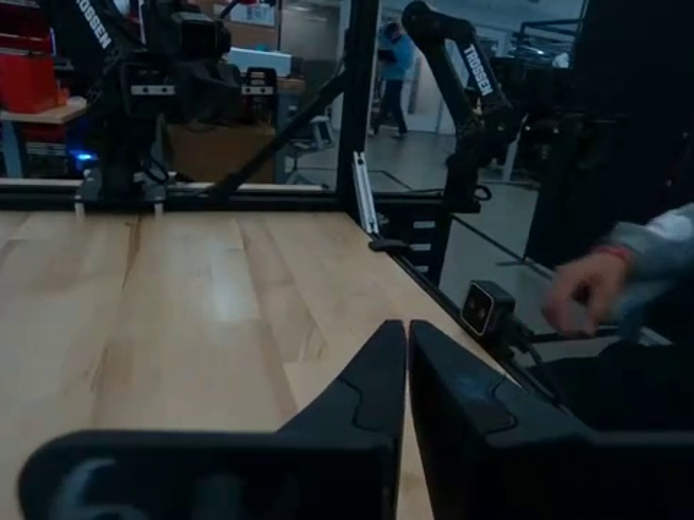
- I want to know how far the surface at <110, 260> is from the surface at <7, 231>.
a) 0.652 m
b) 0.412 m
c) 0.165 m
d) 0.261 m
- c)
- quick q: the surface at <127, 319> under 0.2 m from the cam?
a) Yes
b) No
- b)
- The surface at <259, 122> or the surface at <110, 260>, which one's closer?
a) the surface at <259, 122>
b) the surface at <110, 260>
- b)
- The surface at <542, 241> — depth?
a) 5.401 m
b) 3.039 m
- b)
